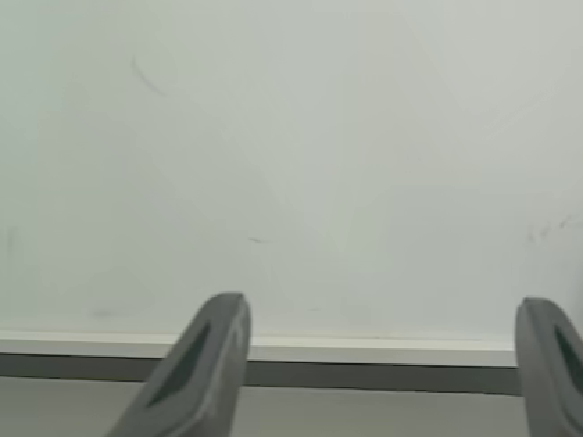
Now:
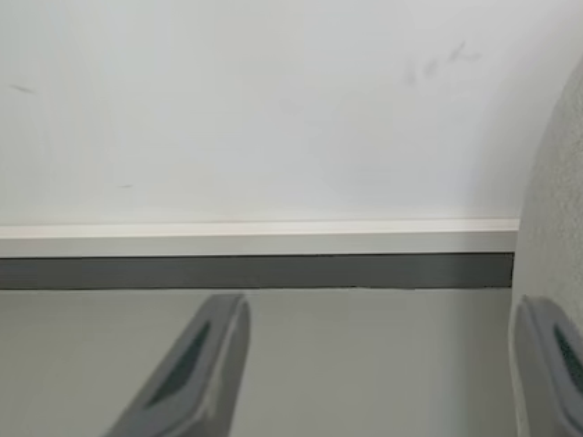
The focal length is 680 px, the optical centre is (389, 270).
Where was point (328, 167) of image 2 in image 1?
[464, 299]
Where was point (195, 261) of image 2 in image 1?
[355, 366]
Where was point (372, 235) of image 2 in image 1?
[494, 350]
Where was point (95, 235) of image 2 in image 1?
[285, 344]
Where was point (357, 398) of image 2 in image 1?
out of view
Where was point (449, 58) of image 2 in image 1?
[558, 227]
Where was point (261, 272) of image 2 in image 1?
[400, 378]
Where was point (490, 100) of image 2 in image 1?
out of view
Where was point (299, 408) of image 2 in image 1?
out of view
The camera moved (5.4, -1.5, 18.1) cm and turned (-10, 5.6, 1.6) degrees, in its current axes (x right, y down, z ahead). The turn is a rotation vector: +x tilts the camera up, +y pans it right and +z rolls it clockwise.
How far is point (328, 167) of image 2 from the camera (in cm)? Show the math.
Same point in image 1: (464, 299)
Lens distortion: small
With the camera's turn undone = (464, 299) rotated by (10, -5.6, -1.6) degrees = (397, 179)
Parallax in x = 397 - 328 = 69 px
Pixels from centre = 397 - 389 = 8 px
Depth = (focal length * move right - pixels from centre * move ahead) / parallax = (680 * 5.4 - 8 * 18.1) / 69 = (3672 - 144.8) / 69 = 3527.2 / 69 = 51.1 cm
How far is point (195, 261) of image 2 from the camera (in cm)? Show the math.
Same point in image 1: (355, 366)
Lens distortion: small
With the camera's turn undone = (355, 366) rotated by (10, -5.6, -1.6) degrees = (289, 249)
Parallax in x = 289 - 195 = 94 px
Pixels from centre = 289 - 389 = -100 px
Depth = (focal length * move right - pixels from centre * move ahead) / parallax = (680 * 5.4 - (-100) * 18.1) / 94 = (3672 - (-1810)) / 94 = 5482 / 94 = 58.3 cm
